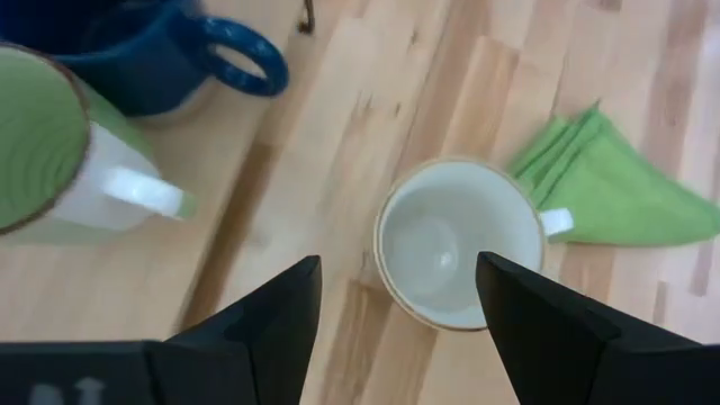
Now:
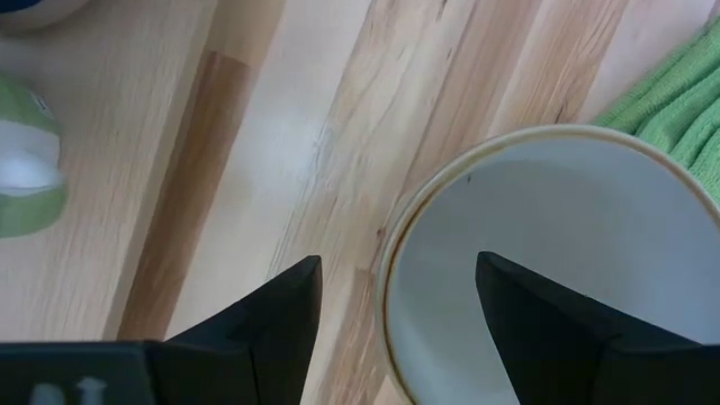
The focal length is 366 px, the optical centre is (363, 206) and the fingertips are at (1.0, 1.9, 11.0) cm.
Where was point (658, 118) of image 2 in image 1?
[528, 171]
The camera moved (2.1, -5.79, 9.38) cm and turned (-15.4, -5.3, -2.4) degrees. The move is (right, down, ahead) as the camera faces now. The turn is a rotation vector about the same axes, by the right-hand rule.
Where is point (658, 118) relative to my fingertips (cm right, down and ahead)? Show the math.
Same point in image 1: (528, 171)
Lens distortion: small
Corrected for the turn = (528, 171) rotated by (15.4, 5.3, 2.4) degrees = (587, 71)
Shift in x = 587 - 658 = -71 px
Pixels from centre = 587 - 363 = 224 px
Depth = (focal length * move right - pixels from centre * move ahead) / shift = (366 * 2.1 - 224 * 9.38) / (-71) = (768.6 - 2101.12) / (-71) = -1332.52 / (-71) = 18.8 cm
Right of the camera ≈ 15.4 cm
Down from the camera ≈ -4.6 cm
From the fingertips = (right, down, depth) - fingertips = (15.4, -4.6, 18.8) - (1.0, 1.9, 11.0) = (14.4, -6.5, 7.8) cm
Between the fingers? no
